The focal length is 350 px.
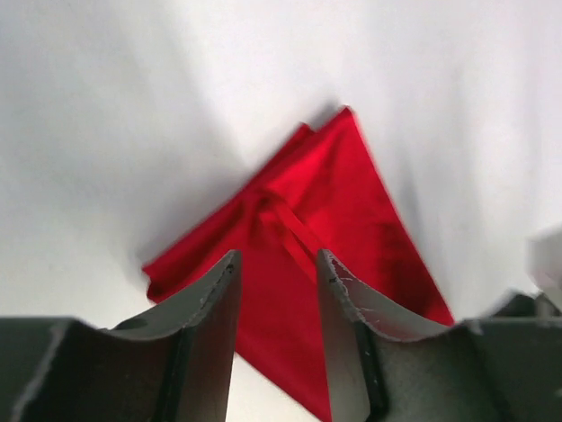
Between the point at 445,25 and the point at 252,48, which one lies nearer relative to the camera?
the point at 252,48

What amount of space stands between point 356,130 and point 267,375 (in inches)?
7.41

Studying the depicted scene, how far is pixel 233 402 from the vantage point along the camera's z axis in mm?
252

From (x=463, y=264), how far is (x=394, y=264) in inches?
4.14

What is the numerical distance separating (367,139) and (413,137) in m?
0.046

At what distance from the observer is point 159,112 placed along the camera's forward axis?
0.186m

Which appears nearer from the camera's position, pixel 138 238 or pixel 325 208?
pixel 138 238

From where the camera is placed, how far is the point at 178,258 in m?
0.202

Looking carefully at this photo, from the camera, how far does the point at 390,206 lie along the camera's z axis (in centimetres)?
27.2

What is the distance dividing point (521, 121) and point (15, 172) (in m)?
0.404

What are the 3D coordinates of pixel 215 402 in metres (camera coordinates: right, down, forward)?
(-0.017, 0.050, 0.090)

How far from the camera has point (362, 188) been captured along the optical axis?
0.845 ft

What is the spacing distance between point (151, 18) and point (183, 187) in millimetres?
87

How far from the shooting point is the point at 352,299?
9.2 cm

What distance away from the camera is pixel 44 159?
6.57 inches

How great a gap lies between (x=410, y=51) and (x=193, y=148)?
0.570 ft

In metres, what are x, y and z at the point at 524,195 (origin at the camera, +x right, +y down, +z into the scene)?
(0.260, -0.016, 0.371)

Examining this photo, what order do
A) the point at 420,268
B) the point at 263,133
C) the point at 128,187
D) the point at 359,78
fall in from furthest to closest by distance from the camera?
the point at 420,268, the point at 359,78, the point at 263,133, the point at 128,187

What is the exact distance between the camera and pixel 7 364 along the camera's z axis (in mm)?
32

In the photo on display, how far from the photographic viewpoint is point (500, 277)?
0.386 meters

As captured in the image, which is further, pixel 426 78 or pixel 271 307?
pixel 426 78

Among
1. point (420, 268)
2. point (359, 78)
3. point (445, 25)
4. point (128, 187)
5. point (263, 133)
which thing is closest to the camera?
point (128, 187)

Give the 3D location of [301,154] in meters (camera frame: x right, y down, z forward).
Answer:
(0.013, -0.036, 0.225)
